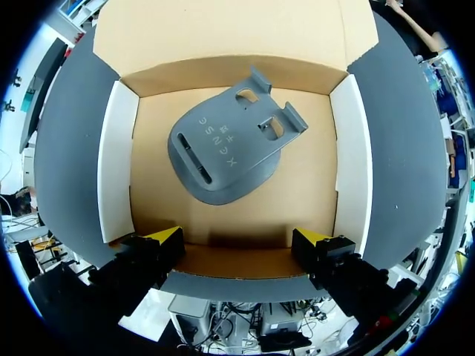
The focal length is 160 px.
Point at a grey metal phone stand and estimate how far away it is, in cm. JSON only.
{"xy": [228, 146], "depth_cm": 9.7}
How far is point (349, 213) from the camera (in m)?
0.090
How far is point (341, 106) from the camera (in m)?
0.097
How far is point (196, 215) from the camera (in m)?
0.117
